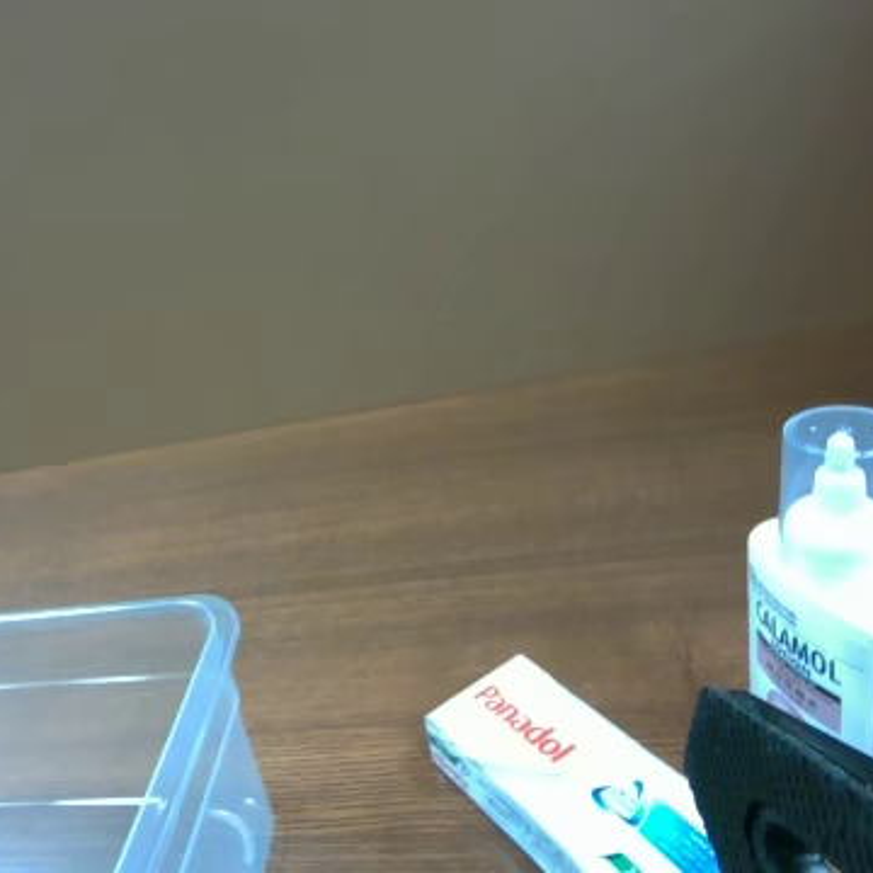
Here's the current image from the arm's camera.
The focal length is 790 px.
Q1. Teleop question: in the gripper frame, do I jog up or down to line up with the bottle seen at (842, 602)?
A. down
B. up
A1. A

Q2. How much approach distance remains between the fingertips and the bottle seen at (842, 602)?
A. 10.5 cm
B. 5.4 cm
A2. A

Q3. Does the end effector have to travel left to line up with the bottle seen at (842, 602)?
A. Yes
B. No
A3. B

